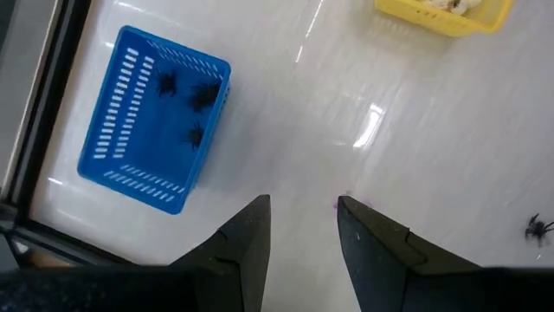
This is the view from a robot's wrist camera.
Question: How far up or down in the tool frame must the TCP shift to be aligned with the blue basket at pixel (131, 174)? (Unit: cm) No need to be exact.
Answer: down 6

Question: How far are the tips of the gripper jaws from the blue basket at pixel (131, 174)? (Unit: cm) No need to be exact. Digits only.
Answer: 26

